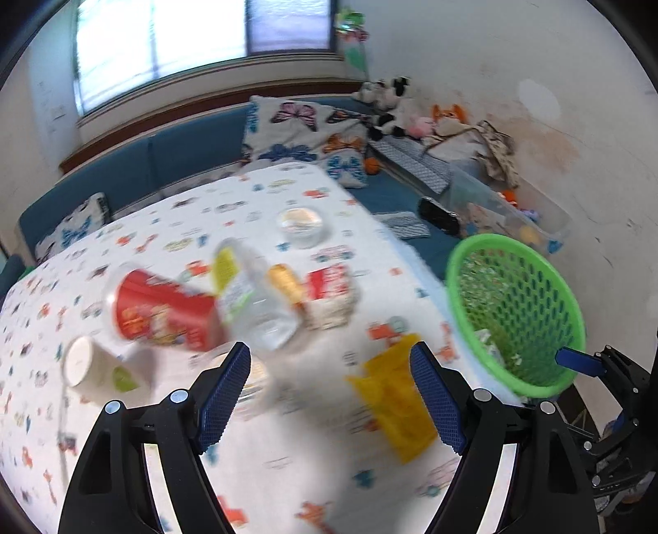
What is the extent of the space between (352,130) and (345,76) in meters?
0.95

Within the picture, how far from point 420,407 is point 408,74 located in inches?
58.01

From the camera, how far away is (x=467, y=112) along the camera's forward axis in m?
0.80

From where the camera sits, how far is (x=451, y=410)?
7.0cm

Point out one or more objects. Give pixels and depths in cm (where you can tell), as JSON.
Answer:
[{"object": "clear bottle", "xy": [255, 304]}, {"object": "red cup", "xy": [165, 312], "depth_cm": 18.6}]

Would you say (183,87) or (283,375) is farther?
(183,87)

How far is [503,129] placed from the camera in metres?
0.68

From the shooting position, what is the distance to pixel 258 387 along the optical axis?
206mm

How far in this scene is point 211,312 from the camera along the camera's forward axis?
0.654 ft

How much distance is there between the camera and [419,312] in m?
0.26

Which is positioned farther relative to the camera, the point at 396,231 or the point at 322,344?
the point at 396,231

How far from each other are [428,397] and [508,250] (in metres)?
0.39

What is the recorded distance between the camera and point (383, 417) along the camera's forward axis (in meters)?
0.18

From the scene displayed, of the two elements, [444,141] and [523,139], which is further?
[444,141]

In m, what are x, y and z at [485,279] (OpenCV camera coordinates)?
(0.288, 0.000, 0.403)

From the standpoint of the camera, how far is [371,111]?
112.8 cm

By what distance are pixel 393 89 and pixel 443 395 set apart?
1.34 m

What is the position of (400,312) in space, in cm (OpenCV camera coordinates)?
(7.8, 3.6, 26.4)
